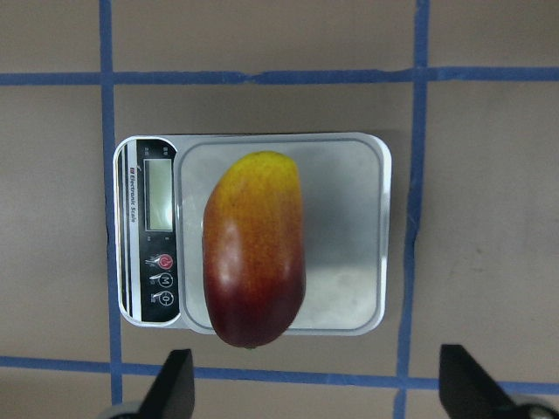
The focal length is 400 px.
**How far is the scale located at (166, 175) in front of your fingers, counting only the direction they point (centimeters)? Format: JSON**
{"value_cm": 15.6}

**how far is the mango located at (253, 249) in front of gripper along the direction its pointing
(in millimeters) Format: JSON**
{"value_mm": 70}

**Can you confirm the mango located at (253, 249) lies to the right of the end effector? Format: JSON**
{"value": false}

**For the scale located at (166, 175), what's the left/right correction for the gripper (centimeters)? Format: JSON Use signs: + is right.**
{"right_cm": -10.2}

